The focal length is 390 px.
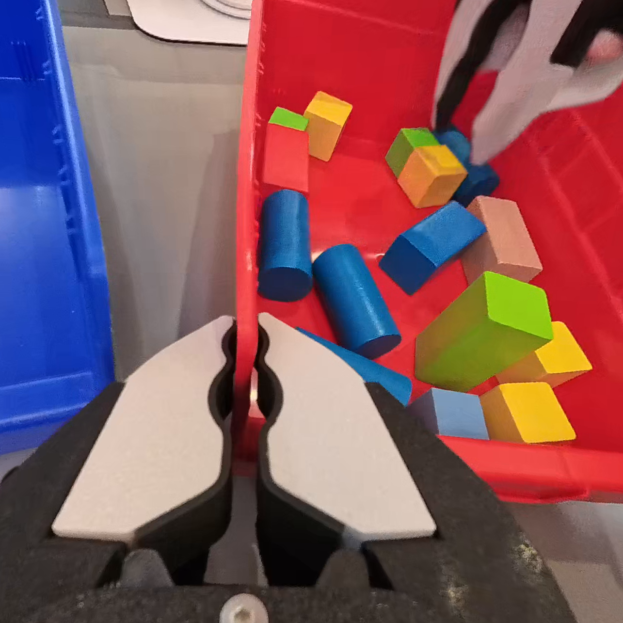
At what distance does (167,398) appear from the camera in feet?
0.28

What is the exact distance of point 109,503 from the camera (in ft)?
0.20

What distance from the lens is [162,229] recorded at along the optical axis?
0.23 m

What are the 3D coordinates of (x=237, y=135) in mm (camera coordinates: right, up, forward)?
(-62, 134, 311)

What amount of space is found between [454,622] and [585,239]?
0.26 m

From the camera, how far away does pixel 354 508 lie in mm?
65

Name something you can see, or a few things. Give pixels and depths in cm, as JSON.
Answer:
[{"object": "table", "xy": [157, 166], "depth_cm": 26.5}]

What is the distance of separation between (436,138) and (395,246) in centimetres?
12.5

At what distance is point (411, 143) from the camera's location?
30.9 cm

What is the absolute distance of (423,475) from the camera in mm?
74

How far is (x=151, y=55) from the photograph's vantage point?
0.34 m

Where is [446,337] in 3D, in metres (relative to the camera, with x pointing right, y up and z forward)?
(0.064, -0.015, 0.208)

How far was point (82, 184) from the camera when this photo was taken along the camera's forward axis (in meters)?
0.10
